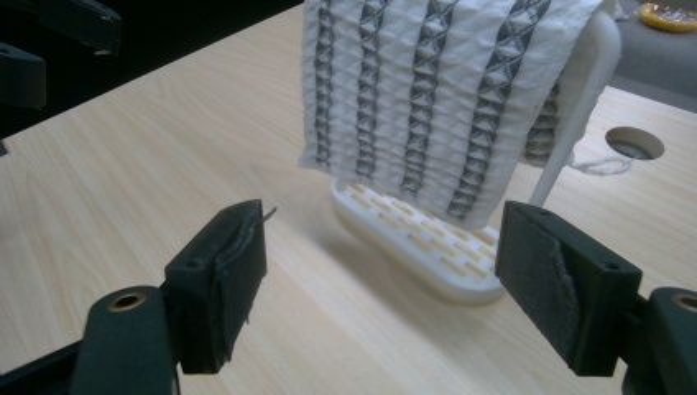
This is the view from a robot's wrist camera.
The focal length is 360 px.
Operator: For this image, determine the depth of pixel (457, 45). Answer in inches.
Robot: 5.9 inches
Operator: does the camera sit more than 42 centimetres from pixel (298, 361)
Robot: no
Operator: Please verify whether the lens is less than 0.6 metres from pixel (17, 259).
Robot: yes
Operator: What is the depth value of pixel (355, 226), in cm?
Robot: 30.2 centimetres
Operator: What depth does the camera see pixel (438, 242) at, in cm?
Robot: 27.6 centimetres
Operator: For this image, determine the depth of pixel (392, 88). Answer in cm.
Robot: 18.8 centimetres
